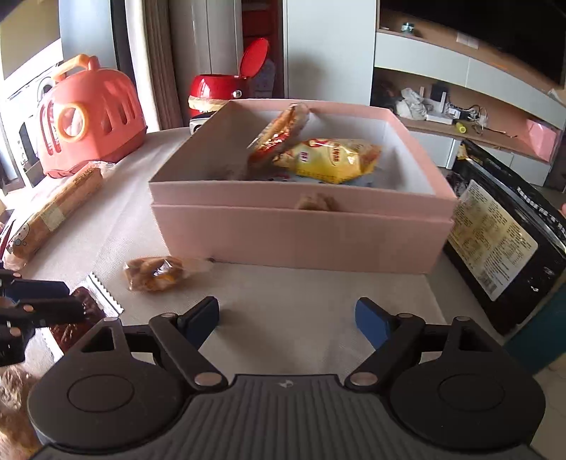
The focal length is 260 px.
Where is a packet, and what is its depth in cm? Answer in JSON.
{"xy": [327, 160], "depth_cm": 22.5}
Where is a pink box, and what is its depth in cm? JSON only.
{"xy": [393, 225], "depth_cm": 15.0}
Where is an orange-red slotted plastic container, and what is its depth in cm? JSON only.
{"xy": [89, 117], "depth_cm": 24.9}
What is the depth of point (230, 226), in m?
0.162
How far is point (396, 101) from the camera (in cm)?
133.9
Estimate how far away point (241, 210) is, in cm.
15.3
